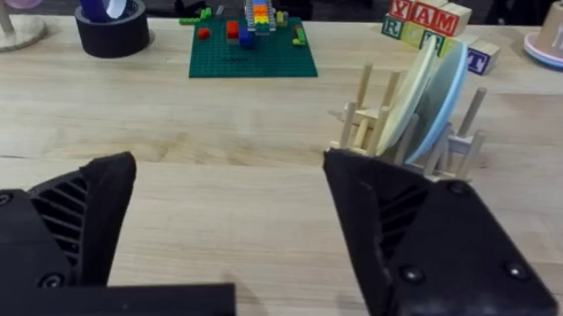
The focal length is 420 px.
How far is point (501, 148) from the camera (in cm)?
41.9
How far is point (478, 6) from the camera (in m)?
2.418
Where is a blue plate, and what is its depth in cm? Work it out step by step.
Pixel: (436, 104)
Endpoints: (408, 161), (465, 47)
Size in pixels = √((465 - 408)² + (161 - 47)²) = 127 px
True size ≈ 10.0 cm
Distance = focal length · true size / size in pixels = 420 · 10.0 / 127 = 33.1 cm
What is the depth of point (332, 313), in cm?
29.2
